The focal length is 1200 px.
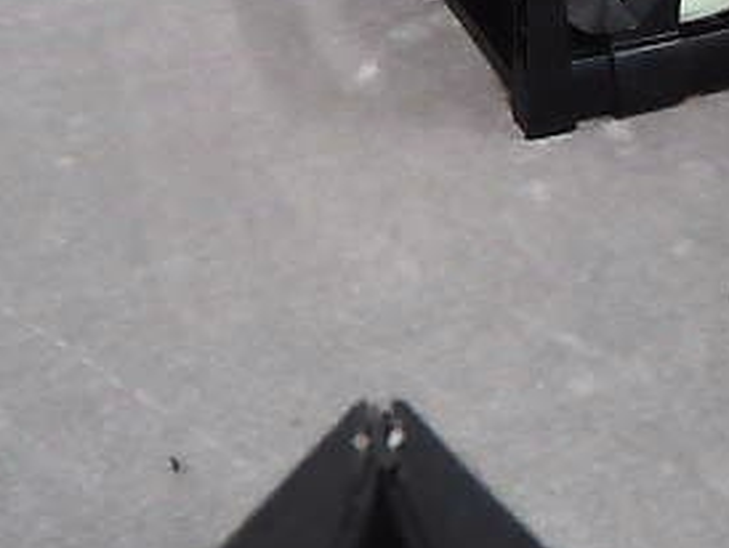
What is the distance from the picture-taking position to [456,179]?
13.84 inches

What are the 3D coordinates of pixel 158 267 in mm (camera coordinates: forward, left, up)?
(328, 56, 2)

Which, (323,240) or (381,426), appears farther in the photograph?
(323,240)

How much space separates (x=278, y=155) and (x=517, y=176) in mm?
74

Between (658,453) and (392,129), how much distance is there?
0.149 m

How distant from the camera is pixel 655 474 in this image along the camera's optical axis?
0.261m

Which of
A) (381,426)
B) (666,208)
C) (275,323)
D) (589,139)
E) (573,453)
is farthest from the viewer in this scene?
(589,139)

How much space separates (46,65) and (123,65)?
2.8 cm

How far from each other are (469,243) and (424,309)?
30 millimetres

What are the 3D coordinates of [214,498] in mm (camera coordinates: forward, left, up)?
(265, 32, -48)

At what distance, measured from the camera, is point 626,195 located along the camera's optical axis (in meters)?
0.340

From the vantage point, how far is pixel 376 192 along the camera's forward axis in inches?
13.71

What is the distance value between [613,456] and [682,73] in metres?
0.152

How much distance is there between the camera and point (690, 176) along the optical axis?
1.129ft

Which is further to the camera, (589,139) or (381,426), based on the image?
(589,139)

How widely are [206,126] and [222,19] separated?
0.239ft

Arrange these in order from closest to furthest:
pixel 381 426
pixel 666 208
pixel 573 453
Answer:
pixel 381 426 < pixel 573 453 < pixel 666 208

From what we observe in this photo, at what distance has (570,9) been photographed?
14.73 inches

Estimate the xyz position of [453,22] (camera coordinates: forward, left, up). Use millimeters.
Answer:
(428, -32, 90)

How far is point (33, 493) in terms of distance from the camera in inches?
10.62

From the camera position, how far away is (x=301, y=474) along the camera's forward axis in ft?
0.367

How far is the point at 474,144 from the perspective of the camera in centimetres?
36.5

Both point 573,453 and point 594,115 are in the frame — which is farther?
point 594,115
